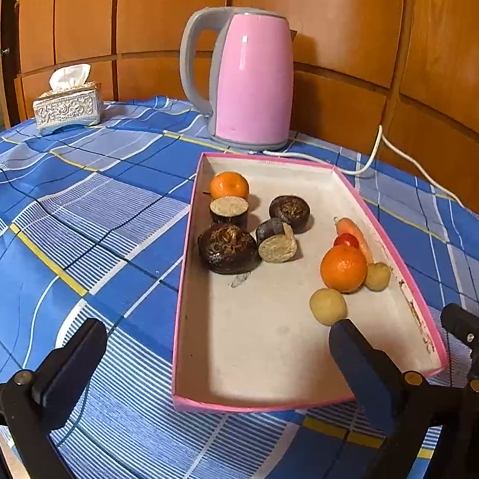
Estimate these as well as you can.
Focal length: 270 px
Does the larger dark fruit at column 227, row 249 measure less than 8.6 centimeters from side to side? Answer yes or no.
Yes.
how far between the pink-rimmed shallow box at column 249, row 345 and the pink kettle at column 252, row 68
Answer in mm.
About 373 millimeters.
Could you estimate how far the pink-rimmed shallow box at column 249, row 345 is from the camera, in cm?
About 17.0 centimeters.
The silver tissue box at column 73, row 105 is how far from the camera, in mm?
About 506 millimeters.
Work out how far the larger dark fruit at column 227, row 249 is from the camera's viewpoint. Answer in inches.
About 8.1 inches.
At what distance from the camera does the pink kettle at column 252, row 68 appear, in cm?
About 34.0 centimeters.
